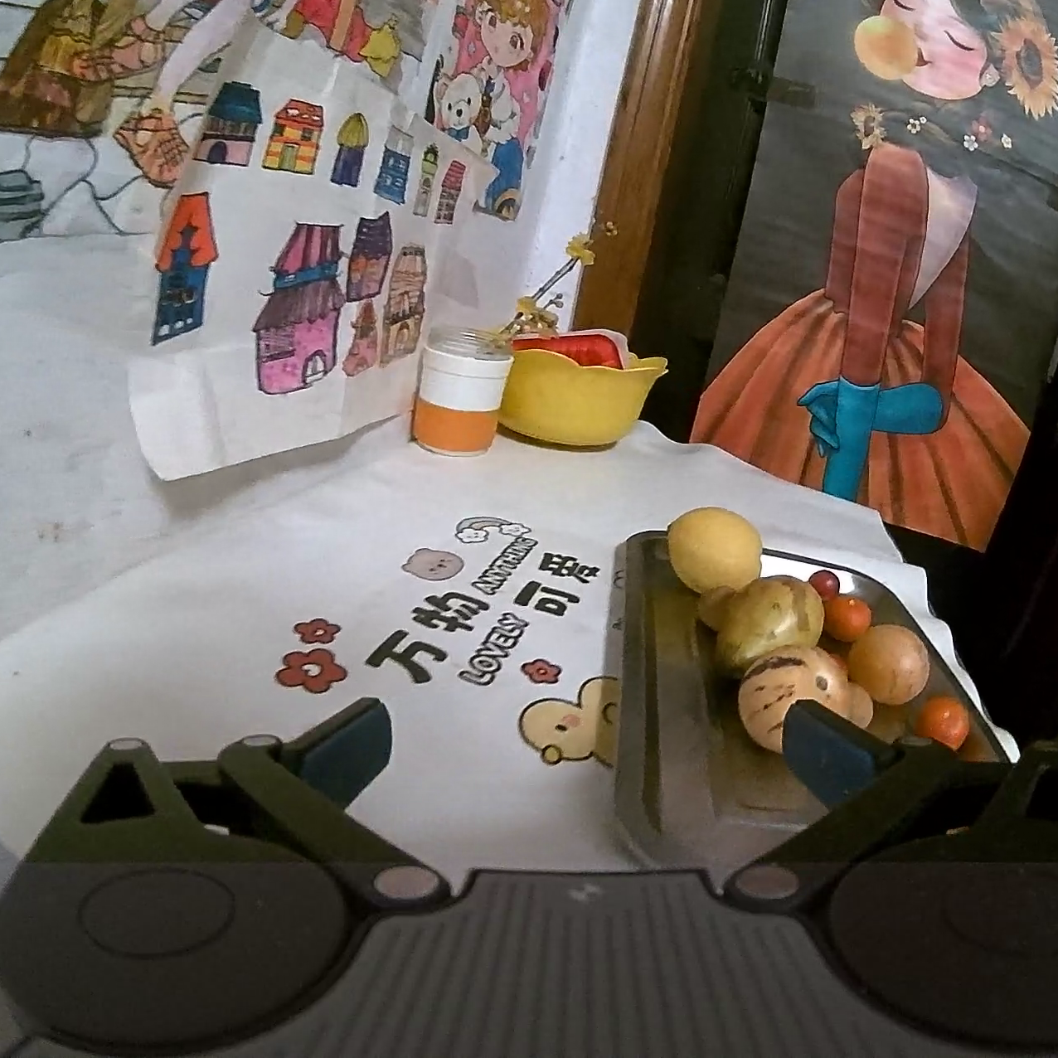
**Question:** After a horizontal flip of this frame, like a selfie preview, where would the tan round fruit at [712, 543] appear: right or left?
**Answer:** left

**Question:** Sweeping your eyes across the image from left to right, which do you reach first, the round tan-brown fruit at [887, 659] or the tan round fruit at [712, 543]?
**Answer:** the tan round fruit

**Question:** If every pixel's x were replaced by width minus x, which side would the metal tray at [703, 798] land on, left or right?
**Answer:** left

